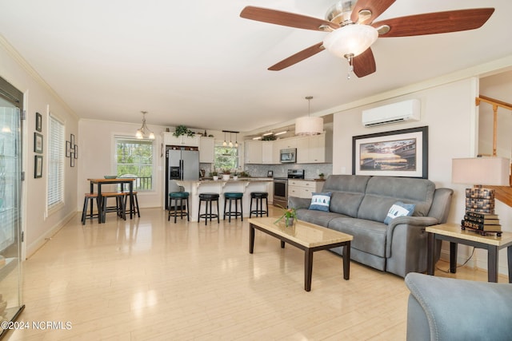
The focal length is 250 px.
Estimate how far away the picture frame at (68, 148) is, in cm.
557.4
